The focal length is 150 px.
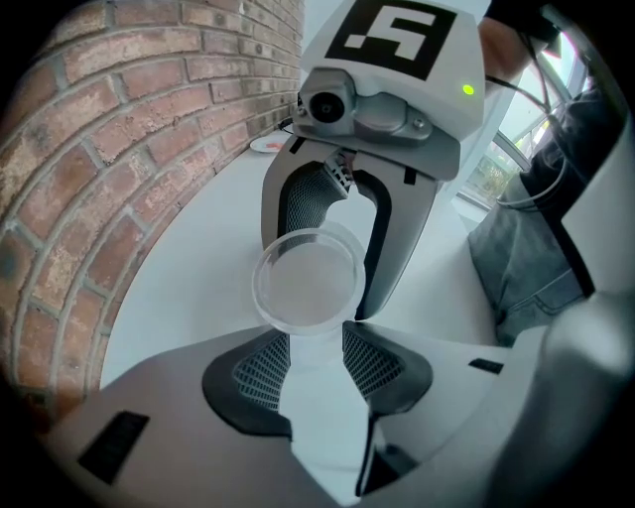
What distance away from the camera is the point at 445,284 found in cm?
18.7

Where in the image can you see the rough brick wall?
(120, 150)

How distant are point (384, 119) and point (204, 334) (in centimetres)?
25.2

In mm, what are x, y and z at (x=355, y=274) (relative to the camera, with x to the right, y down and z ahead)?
(19, 11, 71)

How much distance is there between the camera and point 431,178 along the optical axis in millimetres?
80

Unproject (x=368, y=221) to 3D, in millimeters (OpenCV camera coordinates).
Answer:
(82, -48, 229)

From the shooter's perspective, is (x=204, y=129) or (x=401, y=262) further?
(x=204, y=129)

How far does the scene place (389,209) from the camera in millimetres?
94

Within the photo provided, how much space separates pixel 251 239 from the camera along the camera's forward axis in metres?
0.206

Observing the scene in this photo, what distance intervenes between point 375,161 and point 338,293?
93 mm

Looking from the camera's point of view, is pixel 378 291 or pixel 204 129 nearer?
pixel 378 291

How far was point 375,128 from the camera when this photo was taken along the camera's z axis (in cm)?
7.6

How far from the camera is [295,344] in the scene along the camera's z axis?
0.132m

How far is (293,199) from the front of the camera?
11.7 centimetres

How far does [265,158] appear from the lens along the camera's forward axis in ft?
1.126

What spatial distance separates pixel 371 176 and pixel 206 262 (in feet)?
0.720

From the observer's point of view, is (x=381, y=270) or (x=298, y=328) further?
(x=381, y=270)

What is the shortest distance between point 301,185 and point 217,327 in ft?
0.564
